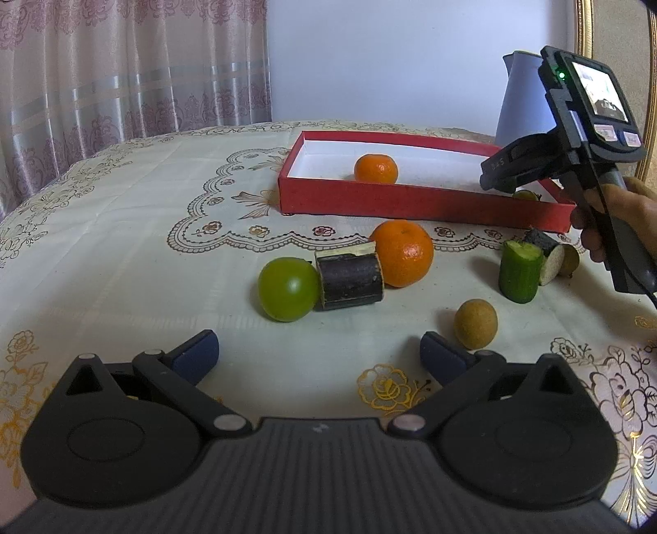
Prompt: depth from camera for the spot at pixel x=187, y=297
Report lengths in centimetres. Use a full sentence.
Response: Relative to the camera, the spot at pixel x=187, y=297 sits at a depth of 17.7 centimetres.

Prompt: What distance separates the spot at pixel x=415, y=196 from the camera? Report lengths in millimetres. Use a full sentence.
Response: The z-distance from the camera to the spot at pixel x=415, y=196 is 242 millimetres.

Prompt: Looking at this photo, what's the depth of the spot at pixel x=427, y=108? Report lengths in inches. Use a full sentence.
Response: Looking through the camera, the spot at pixel x=427, y=108 is about 39.6 inches away.

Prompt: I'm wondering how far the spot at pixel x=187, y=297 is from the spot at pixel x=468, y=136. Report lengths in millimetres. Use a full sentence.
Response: A string stretched from the spot at pixel x=468, y=136 to the spot at pixel x=187, y=297 would measure 641 millimetres.

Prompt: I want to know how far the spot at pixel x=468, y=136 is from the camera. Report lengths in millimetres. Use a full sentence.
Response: From where the picture was taken, the spot at pixel x=468, y=136 is about 576 millimetres away.

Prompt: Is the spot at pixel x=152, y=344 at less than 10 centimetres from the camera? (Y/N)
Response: N.

